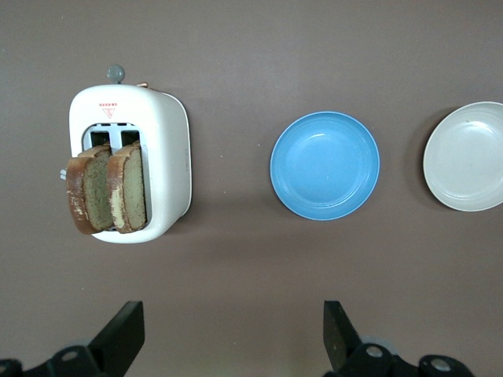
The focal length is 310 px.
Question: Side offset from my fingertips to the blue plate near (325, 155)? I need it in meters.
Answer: right by 0.142 meters

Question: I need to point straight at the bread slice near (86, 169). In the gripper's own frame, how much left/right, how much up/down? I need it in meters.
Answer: left by 0.186 meters, then up by 0.072 meters

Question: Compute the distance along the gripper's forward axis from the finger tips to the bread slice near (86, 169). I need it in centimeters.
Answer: 19.7 centimeters

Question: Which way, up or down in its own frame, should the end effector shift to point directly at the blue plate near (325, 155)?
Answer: up

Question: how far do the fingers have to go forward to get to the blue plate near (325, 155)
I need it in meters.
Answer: 0.406 meters

